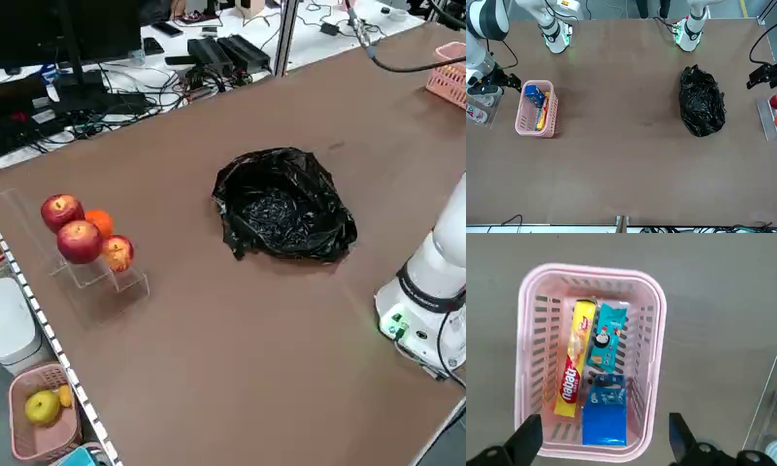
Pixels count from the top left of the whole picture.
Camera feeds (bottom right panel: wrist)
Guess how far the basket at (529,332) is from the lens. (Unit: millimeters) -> Roughly 305 mm.
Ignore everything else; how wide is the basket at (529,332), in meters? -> Looks like 0.198 m.
